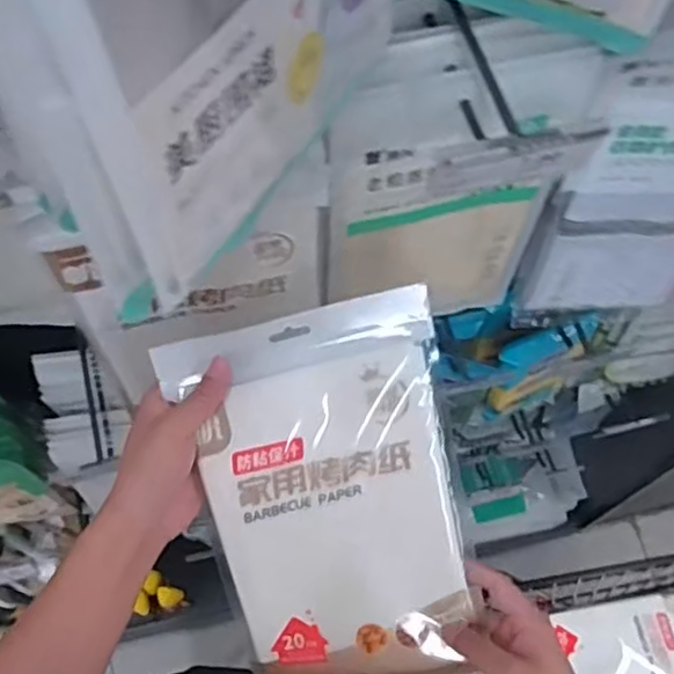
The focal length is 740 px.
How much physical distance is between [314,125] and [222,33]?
0.358ft

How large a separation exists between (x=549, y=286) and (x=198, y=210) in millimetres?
435

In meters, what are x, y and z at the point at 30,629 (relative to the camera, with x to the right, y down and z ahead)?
(-0.200, 0.191, 0.453)

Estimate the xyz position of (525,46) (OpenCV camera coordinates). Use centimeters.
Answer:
(12.2, -18.0, 53.3)

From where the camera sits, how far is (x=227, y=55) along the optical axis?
321 millimetres

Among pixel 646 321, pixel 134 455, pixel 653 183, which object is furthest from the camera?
pixel 646 321

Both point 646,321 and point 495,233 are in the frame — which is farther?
point 646,321

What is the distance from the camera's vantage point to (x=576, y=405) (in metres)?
1.203

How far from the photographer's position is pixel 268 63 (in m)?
0.347

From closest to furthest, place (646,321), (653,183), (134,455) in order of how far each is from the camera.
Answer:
(134,455)
(653,183)
(646,321)

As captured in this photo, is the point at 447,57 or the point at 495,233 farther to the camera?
the point at 495,233

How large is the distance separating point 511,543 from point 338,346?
116.2 cm

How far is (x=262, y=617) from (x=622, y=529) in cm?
135.6

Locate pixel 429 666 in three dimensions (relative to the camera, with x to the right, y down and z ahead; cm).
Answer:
(7.3, 26.1, 54.5)

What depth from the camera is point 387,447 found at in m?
0.547

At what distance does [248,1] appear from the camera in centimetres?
32.1

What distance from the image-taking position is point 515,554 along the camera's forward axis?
1561mm

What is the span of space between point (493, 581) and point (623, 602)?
2.052 ft

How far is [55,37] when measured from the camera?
0.257 metres

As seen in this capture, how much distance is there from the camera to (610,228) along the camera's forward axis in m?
0.644

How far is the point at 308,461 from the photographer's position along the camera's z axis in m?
0.548

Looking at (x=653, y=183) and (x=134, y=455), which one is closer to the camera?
(x=134, y=455)

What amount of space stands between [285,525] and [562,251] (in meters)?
0.331
